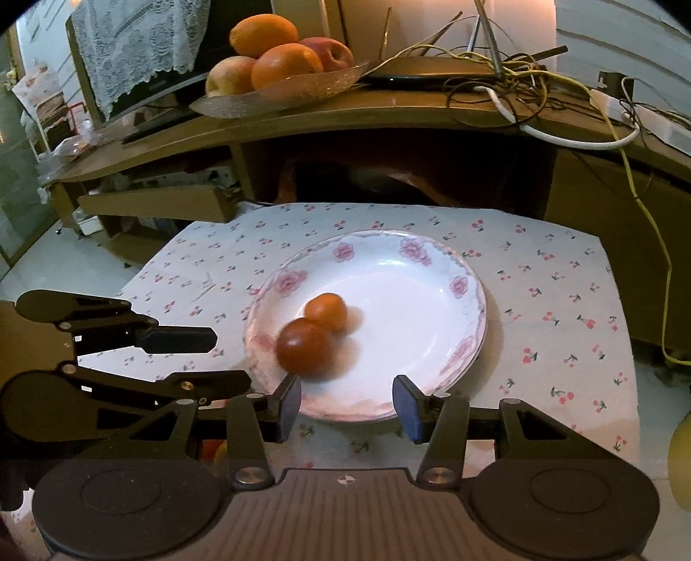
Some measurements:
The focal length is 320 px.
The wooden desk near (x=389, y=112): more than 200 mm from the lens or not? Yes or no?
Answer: yes
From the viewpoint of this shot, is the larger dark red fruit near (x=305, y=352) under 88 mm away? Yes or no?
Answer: no
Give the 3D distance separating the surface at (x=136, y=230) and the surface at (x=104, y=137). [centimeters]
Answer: That's roughly 43.5 cm.
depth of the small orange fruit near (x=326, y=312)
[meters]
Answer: 0.237 m, roughly.
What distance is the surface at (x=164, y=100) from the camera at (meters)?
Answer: Roughly 0.719 m.
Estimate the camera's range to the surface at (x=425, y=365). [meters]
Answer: About 0.215 m.
